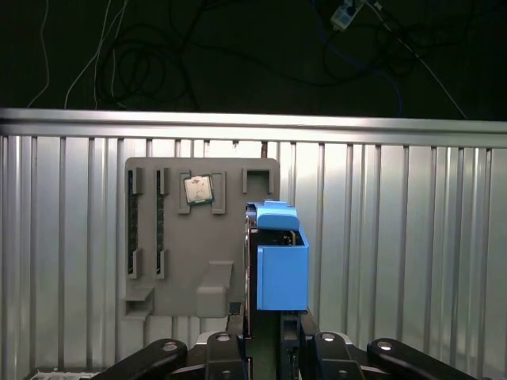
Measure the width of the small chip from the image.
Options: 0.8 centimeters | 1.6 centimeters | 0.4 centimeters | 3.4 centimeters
3.4 centimeters
